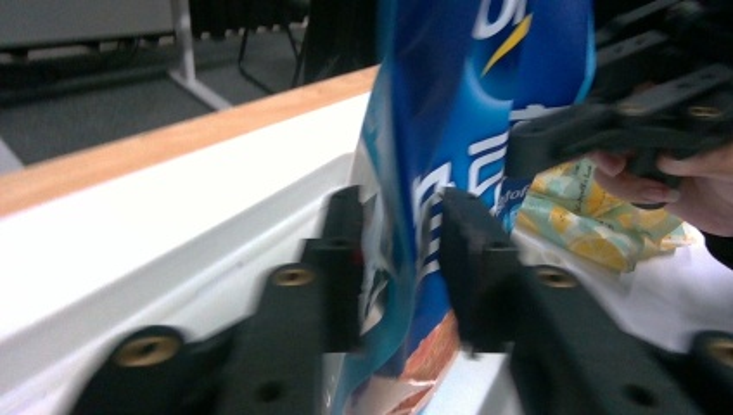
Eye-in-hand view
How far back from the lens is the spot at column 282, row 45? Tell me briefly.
Estimated at 228 centimetres.
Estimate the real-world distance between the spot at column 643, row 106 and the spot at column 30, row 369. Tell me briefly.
It's about 29 centimetres.
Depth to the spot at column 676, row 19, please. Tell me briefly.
About 17 centimetres from the camera.
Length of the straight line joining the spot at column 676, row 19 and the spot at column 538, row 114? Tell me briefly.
Estimated: 9 centimetres.
